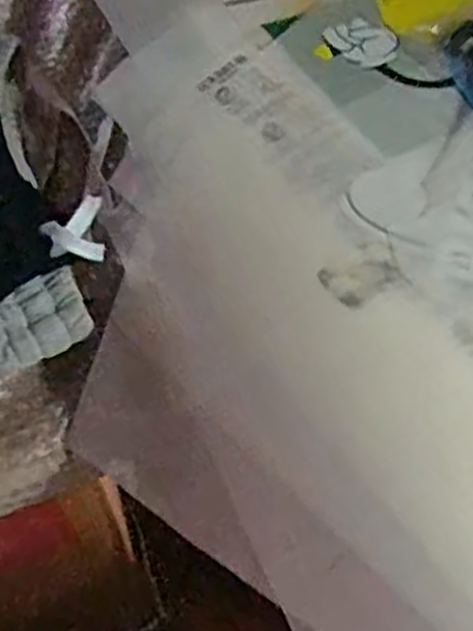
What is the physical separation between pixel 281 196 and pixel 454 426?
0.158 m

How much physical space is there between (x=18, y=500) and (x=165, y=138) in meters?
0.226

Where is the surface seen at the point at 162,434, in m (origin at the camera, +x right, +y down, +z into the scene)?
(-0.038, 0.061, 0.424)

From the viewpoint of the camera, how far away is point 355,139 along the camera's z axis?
455mm

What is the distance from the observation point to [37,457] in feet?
1.494

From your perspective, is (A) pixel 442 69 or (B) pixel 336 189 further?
(A) pixel 442 69

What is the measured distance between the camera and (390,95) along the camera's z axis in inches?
18.71

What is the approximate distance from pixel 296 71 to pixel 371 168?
0.092 m

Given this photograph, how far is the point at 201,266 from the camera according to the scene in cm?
43.9

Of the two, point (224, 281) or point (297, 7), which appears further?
point (297, 7)

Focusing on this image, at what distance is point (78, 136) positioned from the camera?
1.919 feet

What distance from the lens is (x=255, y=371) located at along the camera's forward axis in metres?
0.402

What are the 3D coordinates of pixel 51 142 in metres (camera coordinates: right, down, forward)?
(-0.132, -0.124, 0.581)

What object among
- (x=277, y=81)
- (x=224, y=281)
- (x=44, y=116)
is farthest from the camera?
(x=44, y=116)

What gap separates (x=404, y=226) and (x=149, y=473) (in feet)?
0.597

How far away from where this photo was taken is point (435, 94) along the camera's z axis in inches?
18.57

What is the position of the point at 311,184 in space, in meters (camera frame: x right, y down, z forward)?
(0.042, -0.072, 0.443)

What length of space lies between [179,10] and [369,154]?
0.175m

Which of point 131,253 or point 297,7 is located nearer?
point 131,253

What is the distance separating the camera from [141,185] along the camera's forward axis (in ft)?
1.569

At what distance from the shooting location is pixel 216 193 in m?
0.453

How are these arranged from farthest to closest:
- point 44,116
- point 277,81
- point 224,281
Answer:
point 44,116 → point 277,81 → point 224,281

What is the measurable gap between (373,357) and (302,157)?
13.3 centimetres
